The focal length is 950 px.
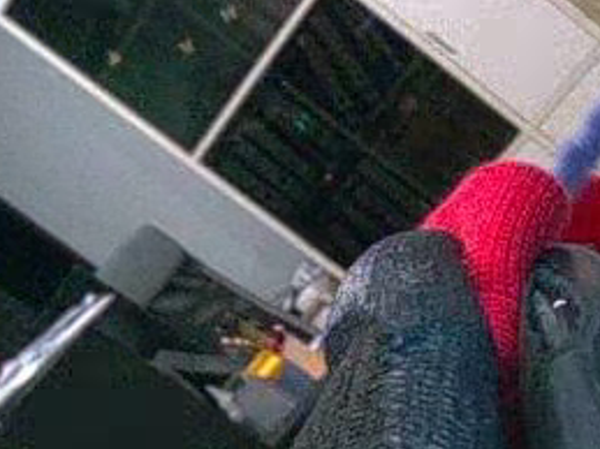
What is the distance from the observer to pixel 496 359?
0.073 metres

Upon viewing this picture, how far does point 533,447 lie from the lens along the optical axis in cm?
6.7

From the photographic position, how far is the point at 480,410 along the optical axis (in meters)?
0.064

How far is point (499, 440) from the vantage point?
0.063 metres

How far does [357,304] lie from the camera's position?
0.078 metres

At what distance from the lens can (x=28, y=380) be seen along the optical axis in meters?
1.066

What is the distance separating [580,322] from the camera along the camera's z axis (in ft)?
0.238

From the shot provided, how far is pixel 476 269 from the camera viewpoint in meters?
0.082
